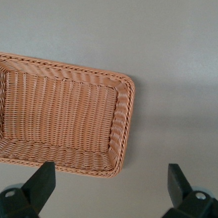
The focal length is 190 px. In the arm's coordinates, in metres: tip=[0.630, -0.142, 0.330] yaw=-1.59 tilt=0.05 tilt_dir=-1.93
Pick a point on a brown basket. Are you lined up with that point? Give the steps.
Brown basket: pixel (125, 109)
Spot straight below the gripper: (113, 112)
Error right in the picture ≈ 0.026 m
Error up in the picture ≈ 0.014 m
Picture right, in the arm's axes = (cos(yaw), sin(yaw)) = (cos(-1.59), sin(-1.59)) = (-0.019, -1.000)
Picture up, in the arm's axes = (-sin(yaw), cos(yaw)) = (1.000, -0.019)
Move = error right × picture right + error up × picture up = 0.026 × (-0.019, -1.000) + 0.014 × (1.000, -0.019) = (0.014, -0.026) m
Target = tip + move = (0.630, -0.142) + (0.014, -0.026) = (0.644, -0.168) m
Length of the move = √(0.014² + (-0.026)²) = 0.030 m
Lined up (within 0.02 m)? 0.030 ≥ 0.02, so no
